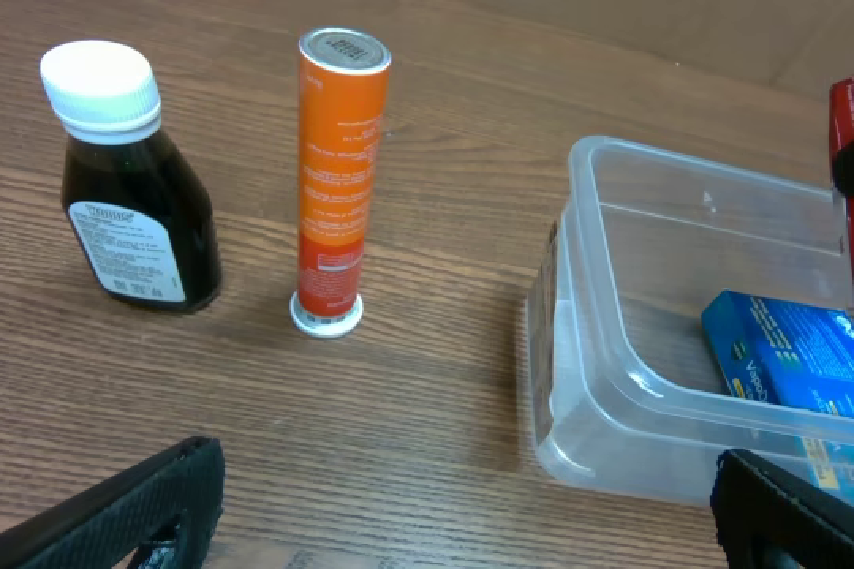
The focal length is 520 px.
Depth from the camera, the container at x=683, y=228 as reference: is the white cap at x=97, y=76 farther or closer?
closer
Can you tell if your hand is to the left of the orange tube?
no
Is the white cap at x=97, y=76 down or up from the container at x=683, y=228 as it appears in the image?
up
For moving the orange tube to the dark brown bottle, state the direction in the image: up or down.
down
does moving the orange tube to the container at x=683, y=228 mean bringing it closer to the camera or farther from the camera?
farther
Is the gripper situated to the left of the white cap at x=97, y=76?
no
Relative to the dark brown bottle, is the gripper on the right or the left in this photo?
right
